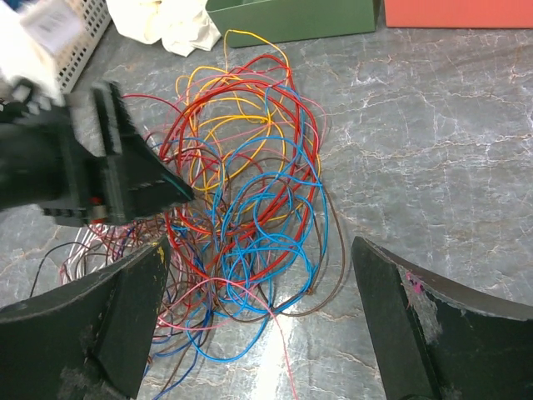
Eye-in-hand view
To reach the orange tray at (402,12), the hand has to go right.
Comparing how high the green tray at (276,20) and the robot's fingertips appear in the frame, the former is higher.
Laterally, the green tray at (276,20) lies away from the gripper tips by 0.7 in right.
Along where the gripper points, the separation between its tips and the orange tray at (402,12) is 10.7 in.
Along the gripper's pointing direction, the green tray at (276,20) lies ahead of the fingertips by 12.5 in.
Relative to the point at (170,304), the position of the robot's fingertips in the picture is higher.
